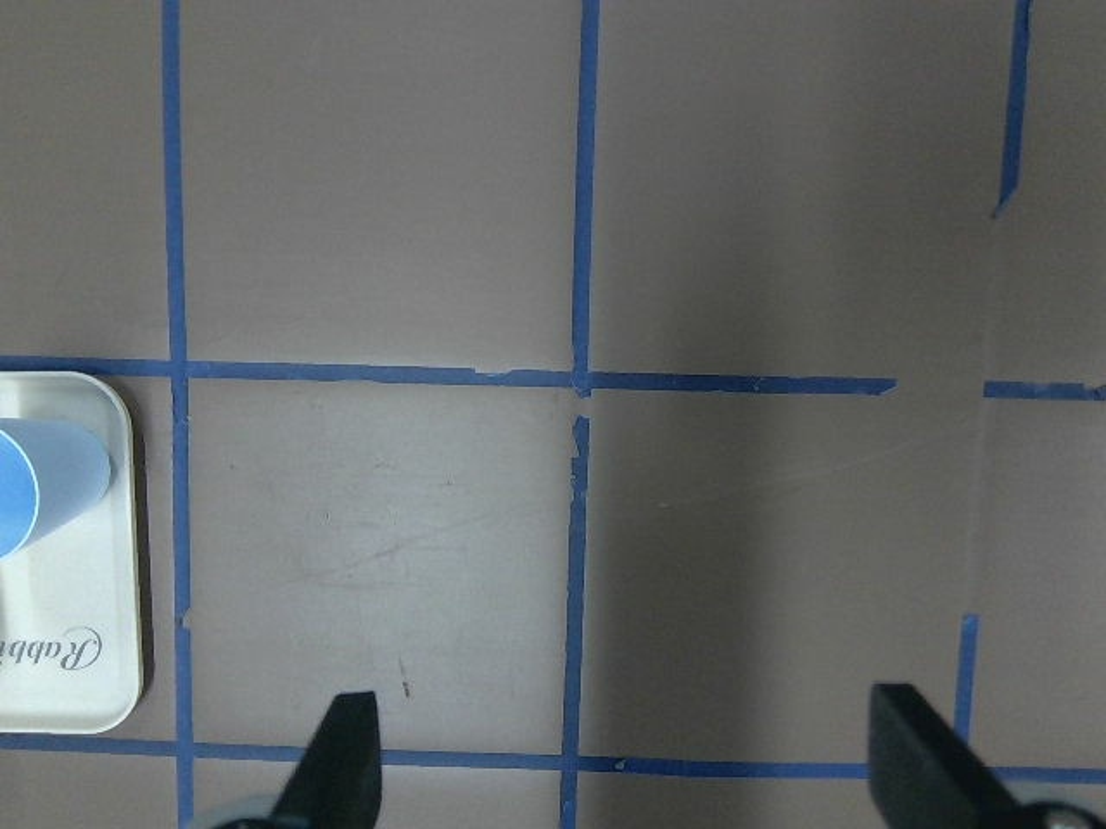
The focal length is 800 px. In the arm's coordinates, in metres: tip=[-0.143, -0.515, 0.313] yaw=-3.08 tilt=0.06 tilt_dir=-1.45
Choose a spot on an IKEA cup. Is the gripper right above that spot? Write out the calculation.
IKEA cup: pixel (56, 467)
Spot straight below the gripper: (585, 483)
Gap right in the picture ≈ -0.279 m
Gap up in the picture ≈ 0.023 m
Picture right, in the arm's axes = (cos(yaw), sin(yaw)) = (cos(-3.08), sin(-3.08)) = (-0.998, -0.062)
Picture up, in the arm's axes = (-sin(yaw), cos(yaw)) = (0.062, -0.998)
Move = gap right × picture right + gap up × picture up = -0.279 × (-0.998, -0.062) + 0.023 × (0.062, -0.998) = (0.280, -0.006) m
Target = tip + move = (-0.143, -0.515) + (0.280, -0.006) = (0.137, -0.521) m
Length of the move = √(0.280² + (-0.006)²) = 0.280 m
Lined up (within 0.02 m)? 0.280 ≥ 0.02, so no
